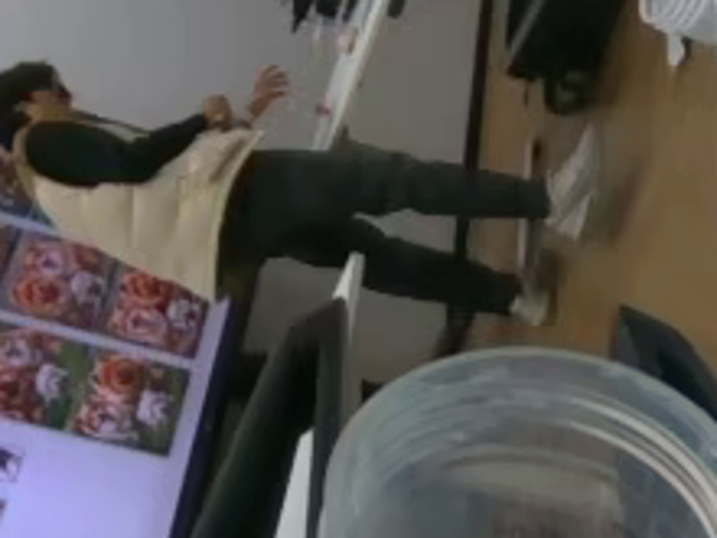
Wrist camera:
Query: depth of the spot at pixel (412, 44)
Result: About 15.8 ft.
Query: how far is the spot at pixel (412, 44) from the spot at pixel (379, 370) in real life
Result: About 5.7 ft, straight-line.
Query: Check: the spot at pixel (702, 24) nearer than 0.42 ft to camera? True or false?
Result: false
Query: Quick check: how far is the spot at pixel (565, 145) from the spot at pixel (702, 24)?
Result: That's roughly 9.8 ft.
Query: Distance from the spot at pixel (399, 145) to the spot at pixel (519, 135)?
Result: My estimate is 2.6 ft.
Query: Along the viewing direction, how far away is the spot at pixel (565, 145)?
Result: It's roughly 10.5 ft from the lens.
Query: distance camera the spot at pixel (379, 370)
Result: Maybe 12.3 ft.
Query: Say whether the spot at pixel (399, 145) is located less than 8 ft from the camera that shot this. True or false?
Result: false
